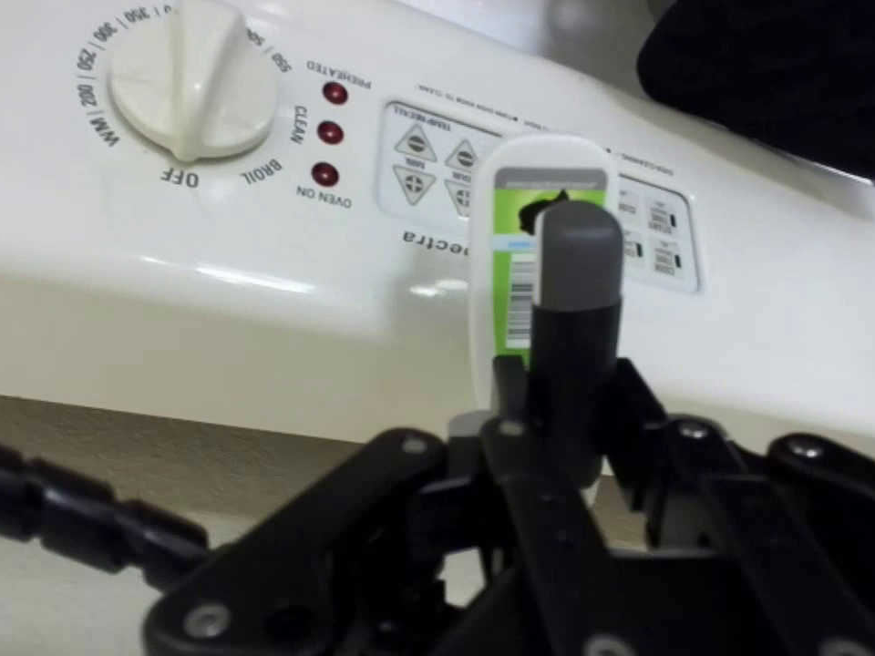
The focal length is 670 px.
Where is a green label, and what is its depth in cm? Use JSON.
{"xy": [530, 188], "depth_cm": 16.6}
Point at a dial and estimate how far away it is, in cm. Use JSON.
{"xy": [193, 76], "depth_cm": 19.4}
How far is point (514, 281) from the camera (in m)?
0.172
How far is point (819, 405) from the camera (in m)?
0.294
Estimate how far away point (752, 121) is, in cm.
32.1
